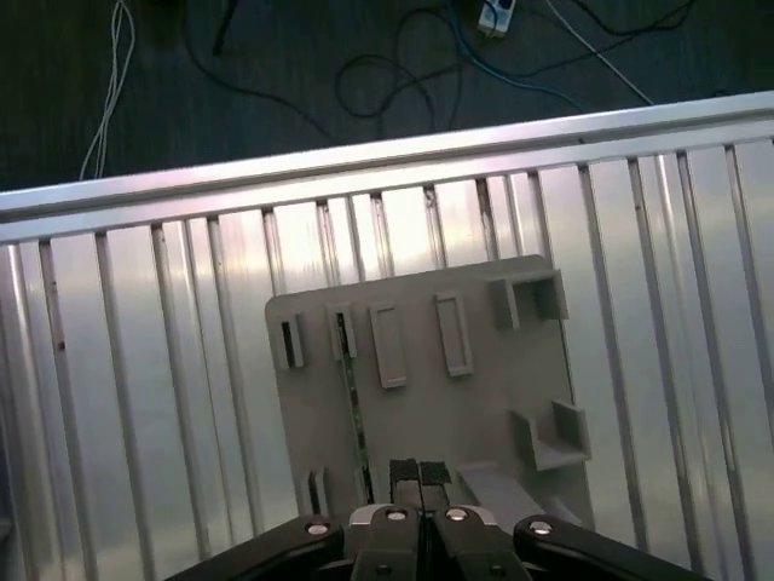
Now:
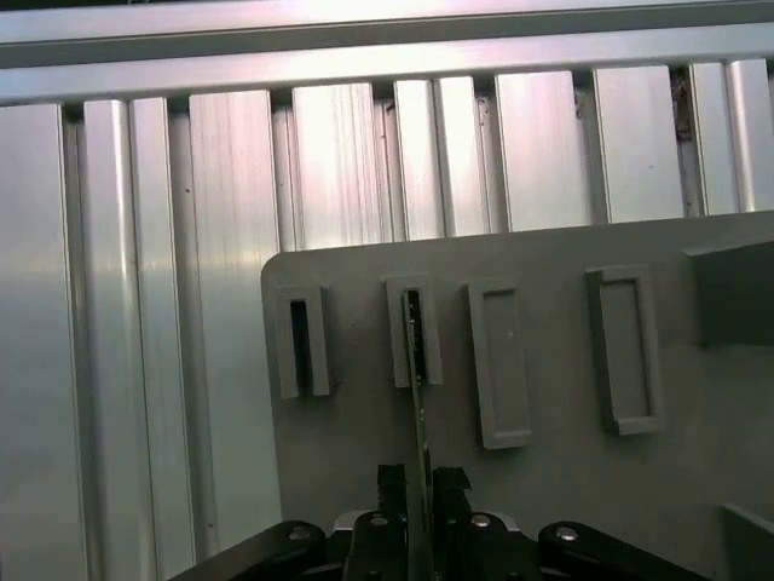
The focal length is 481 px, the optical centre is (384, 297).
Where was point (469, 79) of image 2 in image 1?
[367, 195]
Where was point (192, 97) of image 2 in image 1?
[220, 216]
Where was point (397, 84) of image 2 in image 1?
[329, 200]
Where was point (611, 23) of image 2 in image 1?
[442, 157]
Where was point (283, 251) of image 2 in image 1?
[275, 294]
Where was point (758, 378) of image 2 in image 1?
[526, 342]
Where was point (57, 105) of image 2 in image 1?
[149, 226]
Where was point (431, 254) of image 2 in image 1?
[351, 291]
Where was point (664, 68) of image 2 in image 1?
[472, 180]
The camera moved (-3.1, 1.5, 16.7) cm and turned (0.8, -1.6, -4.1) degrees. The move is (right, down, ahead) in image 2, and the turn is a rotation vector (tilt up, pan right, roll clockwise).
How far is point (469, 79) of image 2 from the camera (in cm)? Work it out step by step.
Match in image 1: (367, 195)
Lens distortion: small
Corrected for the turn = (367, 195) rotated by (-0.8, 1.6, 4.1) degrees = (388, 202)
Parallax in y = 202 - 79 = 123 px
Pixels from centre = 202 - 297 = -95 px
Depth = (focal length · move down - pixels from centre · move ahead) / parallax = (481 · 1.5 - (-95) · 16.7) / 123 = (721.5 - (-1586.5)) / 123 = 2308 / 123 = 18.8 cm
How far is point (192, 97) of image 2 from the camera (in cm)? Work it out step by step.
Match in image 1: (220, 216)
Lens distortion: small
Corrected for the turn = (220, 216) rotated by (-0.8, 1.6, 4.1) degrees = (241, 213)
Parallax in y = 213 - 97 = 116 px
Pixels from centre = 213 - 297 = -84 px
Depth = (focal length · move down - pixels from centre · move ahead) / parallax = (481 · 1.5 - (-84) · 16.7) / 116 = (721.5 - (-1402.8)) / 116 = 2124.3 / 116 = 18.3 cm
